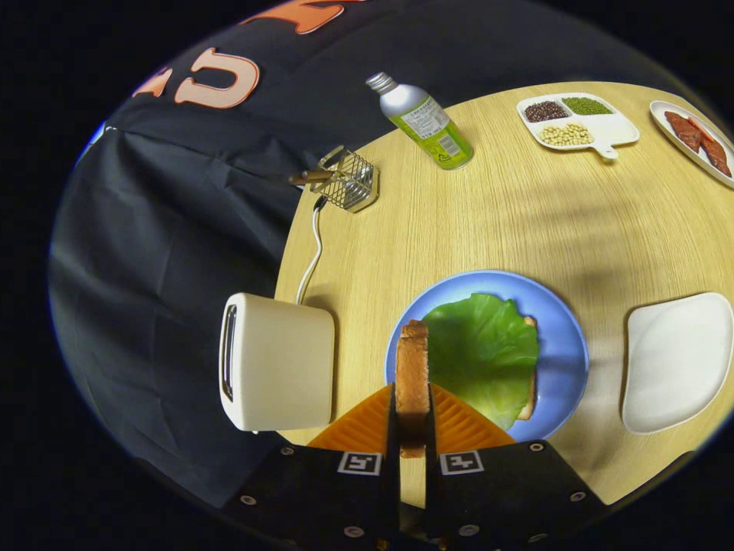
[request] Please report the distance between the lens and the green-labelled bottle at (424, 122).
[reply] Approximately 9.5 in
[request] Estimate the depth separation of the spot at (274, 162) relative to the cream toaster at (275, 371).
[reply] Approximately 22.4 in
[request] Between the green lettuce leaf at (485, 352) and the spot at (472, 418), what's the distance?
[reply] Approximately 4.7 in
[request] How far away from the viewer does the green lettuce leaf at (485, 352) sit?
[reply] Approximately 7.6 in
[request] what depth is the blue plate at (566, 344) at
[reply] Approximately 5.8 in
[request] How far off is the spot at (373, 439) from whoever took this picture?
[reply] Approximately 3.1 in
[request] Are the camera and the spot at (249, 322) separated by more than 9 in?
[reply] Yes
